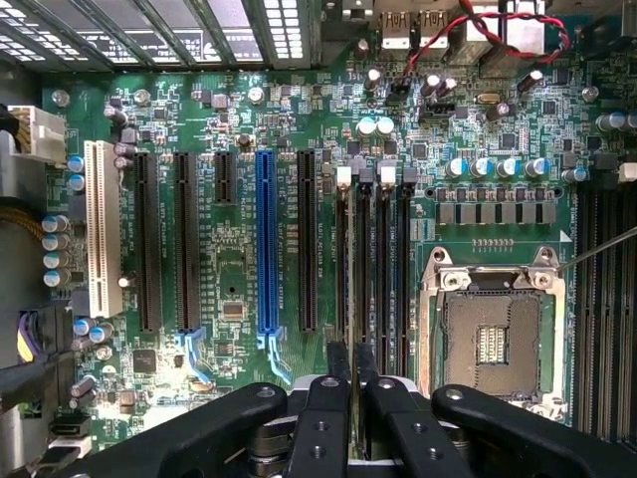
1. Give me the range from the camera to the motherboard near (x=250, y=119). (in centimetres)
19.9
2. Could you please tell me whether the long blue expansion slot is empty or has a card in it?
It's empty
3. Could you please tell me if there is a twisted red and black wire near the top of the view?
Yes, there is
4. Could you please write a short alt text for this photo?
A black robotic gripper reaches over a green computer motherboard with several expansion slots.
